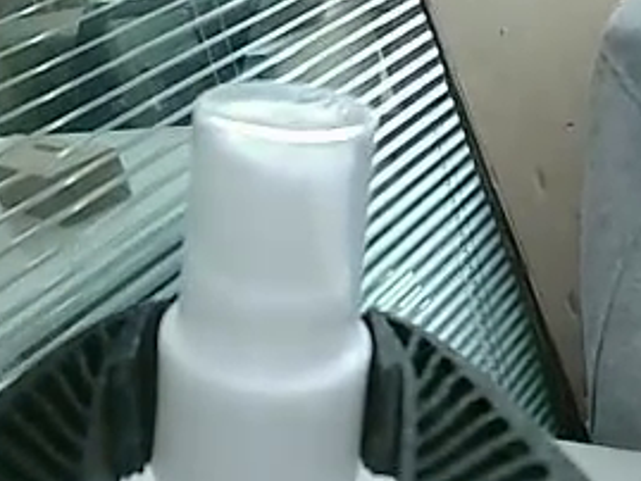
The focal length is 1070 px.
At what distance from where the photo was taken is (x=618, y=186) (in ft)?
1.716

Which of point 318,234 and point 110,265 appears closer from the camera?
point 318,234

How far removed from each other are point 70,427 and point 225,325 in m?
0.021

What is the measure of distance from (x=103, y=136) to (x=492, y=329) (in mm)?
635

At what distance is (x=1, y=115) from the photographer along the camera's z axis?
31.30 inches

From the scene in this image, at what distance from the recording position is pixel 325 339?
0.124 meters

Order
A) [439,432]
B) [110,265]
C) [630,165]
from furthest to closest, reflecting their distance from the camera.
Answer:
[110,265], [630,165], [439,432]

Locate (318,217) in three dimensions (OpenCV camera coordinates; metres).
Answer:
(0.000, -0.003, 0.119)

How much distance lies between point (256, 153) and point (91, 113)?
2.520 feet

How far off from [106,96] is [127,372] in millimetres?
776

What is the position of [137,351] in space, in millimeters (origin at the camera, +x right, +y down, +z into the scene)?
(-21, 12, 122)

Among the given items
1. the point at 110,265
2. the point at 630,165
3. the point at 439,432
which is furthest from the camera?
the point at 110,265

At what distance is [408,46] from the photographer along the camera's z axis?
122.2 centimetres

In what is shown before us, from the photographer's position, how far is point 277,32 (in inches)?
40.89

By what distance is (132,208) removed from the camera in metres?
0.891

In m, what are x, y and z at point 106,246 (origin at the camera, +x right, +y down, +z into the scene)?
(-0.174, 0.005, 0.867)

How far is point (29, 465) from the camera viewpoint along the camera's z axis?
101mm

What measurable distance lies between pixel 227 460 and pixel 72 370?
0.83 inches

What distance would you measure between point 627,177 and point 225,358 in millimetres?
429

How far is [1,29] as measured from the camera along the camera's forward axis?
0.793 m

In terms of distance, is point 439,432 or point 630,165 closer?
point 439,432

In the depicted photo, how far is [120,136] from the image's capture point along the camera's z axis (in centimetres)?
88.0
